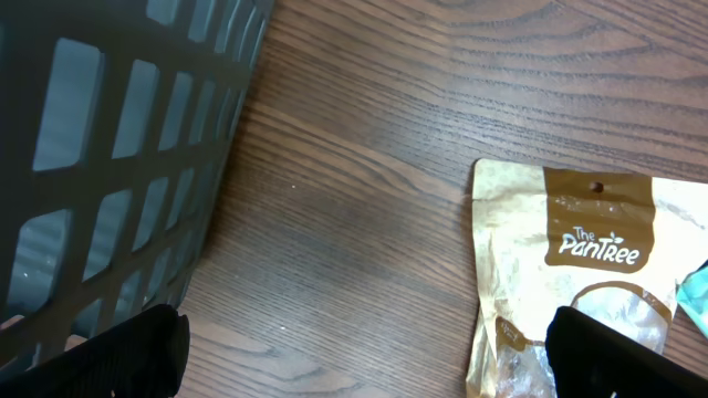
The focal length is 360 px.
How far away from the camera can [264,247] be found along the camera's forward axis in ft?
0.828

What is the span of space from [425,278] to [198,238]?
153mm

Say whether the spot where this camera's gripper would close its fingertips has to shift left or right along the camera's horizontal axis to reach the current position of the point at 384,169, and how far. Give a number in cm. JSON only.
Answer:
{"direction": "right", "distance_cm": 2.0}

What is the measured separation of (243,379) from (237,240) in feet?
0.366

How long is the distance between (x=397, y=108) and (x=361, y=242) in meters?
0.093

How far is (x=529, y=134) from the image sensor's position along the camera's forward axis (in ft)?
0.752

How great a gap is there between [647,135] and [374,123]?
174mm

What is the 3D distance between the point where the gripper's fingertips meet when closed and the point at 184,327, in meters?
0.046

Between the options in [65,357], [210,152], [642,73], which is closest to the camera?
[65,357]

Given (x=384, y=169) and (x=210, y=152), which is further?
(x=384, y=169)

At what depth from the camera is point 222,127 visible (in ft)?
0.683

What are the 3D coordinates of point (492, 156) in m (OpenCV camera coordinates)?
(0.089, -0.028, 0.233)

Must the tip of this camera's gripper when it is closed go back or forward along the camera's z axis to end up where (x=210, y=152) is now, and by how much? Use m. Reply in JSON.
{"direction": "forward", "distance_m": 0.103}

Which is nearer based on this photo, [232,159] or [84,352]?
[84,352]

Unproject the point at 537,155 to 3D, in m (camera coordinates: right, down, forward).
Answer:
(0.118, -0.029, 0.231)

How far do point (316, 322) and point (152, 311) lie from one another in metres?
0.189

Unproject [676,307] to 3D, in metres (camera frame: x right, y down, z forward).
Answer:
(0.221, 0.074, 0.244)

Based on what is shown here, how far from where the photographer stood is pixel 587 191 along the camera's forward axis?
22.9cm

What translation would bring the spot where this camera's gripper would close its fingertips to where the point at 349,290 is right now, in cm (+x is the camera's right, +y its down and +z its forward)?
(-0.4, 3.0, 16.0)

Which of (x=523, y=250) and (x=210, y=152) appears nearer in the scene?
(x=210, y=152)

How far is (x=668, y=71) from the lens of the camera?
0.717 feet

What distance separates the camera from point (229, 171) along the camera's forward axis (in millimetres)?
243

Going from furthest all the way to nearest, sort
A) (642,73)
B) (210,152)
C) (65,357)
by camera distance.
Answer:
(642,73) → (210,152) → (65,357)

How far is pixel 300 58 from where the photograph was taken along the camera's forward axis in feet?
0.747

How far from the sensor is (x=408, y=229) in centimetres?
24.5

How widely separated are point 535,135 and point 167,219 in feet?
0.719

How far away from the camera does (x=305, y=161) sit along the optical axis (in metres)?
0.240
